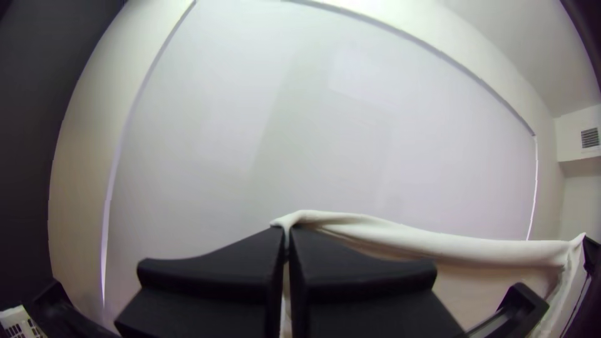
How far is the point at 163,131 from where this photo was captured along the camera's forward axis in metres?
0.604

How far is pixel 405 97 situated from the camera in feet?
1.901

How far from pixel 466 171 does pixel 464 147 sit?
85mm

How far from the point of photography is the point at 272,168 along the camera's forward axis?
57.6 cm

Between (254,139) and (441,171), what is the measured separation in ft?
1.906

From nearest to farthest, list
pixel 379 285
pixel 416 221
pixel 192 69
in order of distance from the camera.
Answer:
1. pixel 379 285
2. pixel 416 221
3. pixel 192 69

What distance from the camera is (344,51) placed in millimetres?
606

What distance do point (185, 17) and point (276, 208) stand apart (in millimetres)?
856

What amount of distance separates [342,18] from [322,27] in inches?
3.88

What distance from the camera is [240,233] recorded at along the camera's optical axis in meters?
0.559

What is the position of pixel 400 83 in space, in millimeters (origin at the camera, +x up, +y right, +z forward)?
(290, 372, 585)

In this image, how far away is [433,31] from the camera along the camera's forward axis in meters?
0.598

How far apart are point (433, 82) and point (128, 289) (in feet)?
4.381

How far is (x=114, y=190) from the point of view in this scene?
23.30 inches

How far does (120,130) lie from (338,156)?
76.1 centimetres

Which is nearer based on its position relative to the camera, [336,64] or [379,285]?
[379,285]

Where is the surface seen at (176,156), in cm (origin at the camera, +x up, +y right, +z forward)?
(5.1, -32.9, 59.2)

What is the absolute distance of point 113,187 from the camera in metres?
0.594

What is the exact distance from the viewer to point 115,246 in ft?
1.879

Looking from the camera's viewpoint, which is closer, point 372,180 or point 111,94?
point 372,180

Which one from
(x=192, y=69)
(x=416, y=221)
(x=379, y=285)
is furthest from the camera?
(x=192, y=69)

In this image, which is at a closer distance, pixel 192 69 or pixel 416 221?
pixel 416 221

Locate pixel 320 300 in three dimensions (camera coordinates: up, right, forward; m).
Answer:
(-0.027, 0.008, 0.040)
